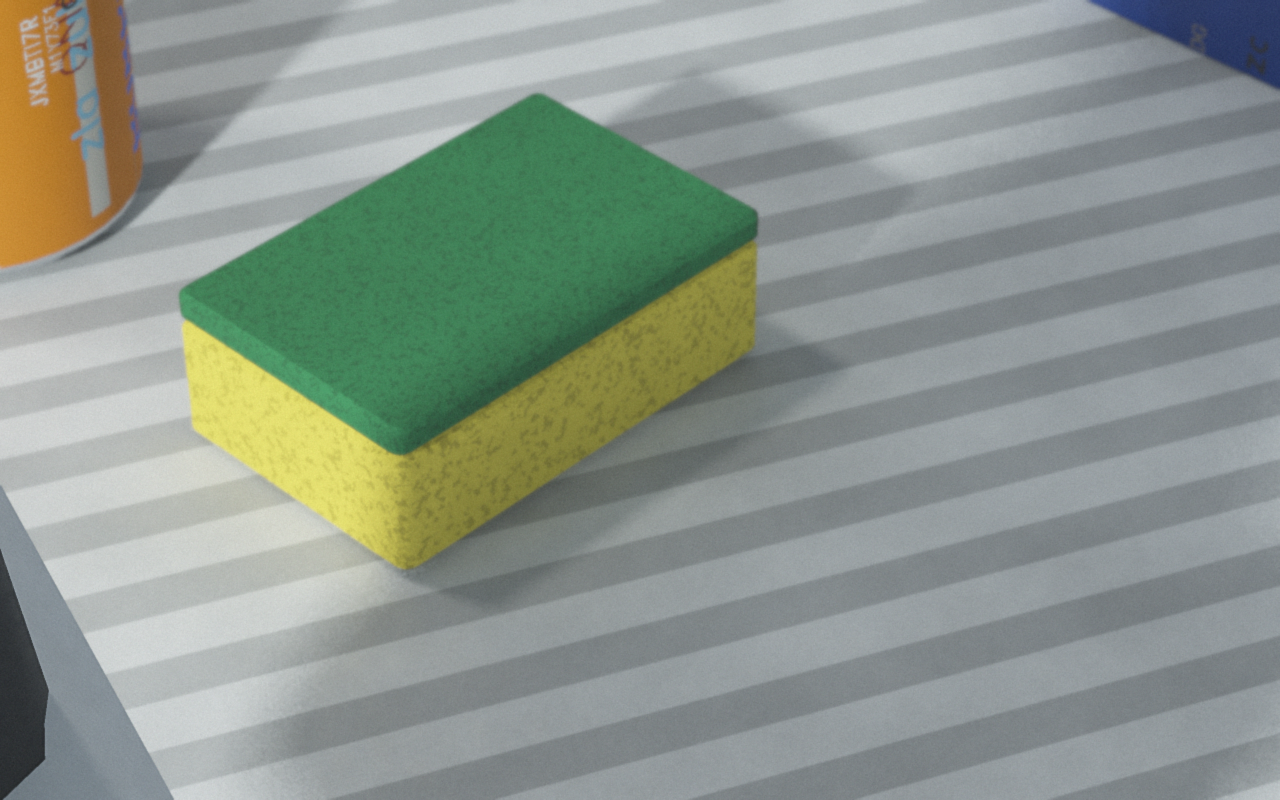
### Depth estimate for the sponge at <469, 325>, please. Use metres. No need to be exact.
0.56

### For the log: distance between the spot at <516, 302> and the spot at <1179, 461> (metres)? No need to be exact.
0.12

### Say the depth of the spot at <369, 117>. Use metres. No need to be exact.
0.67

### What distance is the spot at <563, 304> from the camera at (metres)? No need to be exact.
0.56

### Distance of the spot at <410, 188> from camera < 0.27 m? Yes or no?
No

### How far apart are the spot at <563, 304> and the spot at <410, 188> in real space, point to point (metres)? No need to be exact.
0.04

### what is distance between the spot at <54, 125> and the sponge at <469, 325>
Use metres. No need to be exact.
0.10

